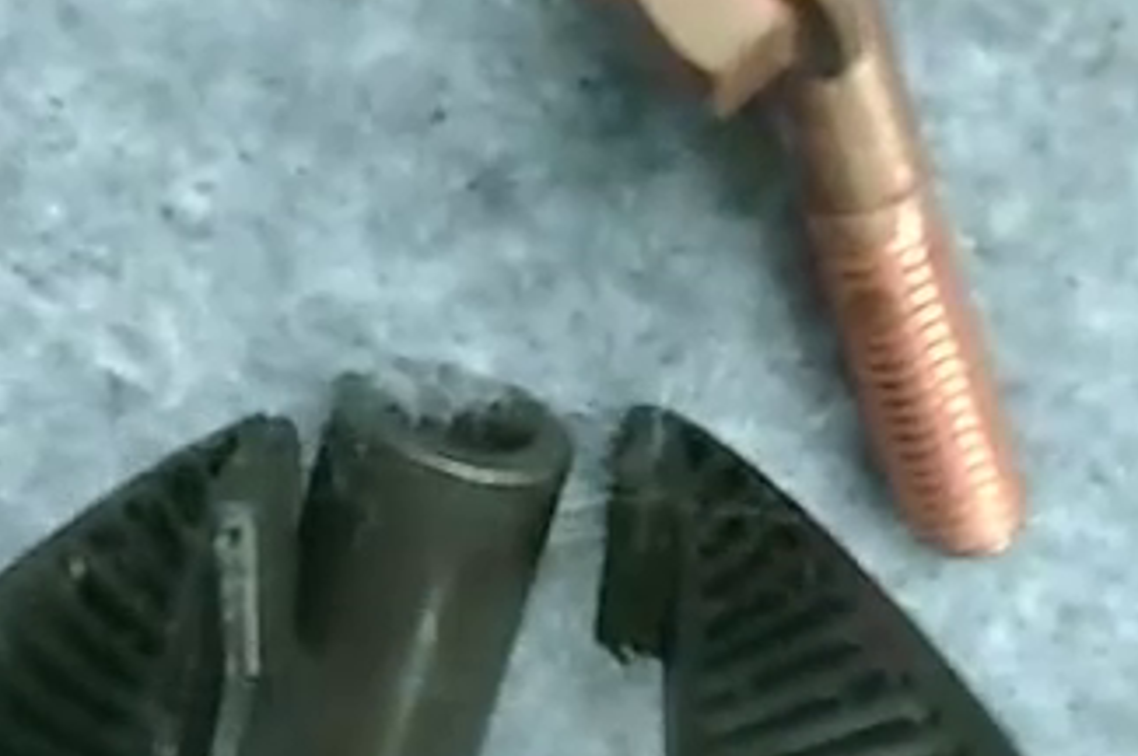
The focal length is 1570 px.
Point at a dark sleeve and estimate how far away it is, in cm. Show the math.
Position in the image: (404, 624)
Edge pixels: (293, 593), (511, 658)
Size in the image = sqrt((511 - 293)^2 + (658 - 593)^2) = 227 px
True size ≈ 1.7 cm
Distance = focal length * true size / size in the image = 1570 * 1.7 / 227 = 11.8 cm
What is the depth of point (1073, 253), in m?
0.117
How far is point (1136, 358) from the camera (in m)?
0.119
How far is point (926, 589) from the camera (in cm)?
12.5
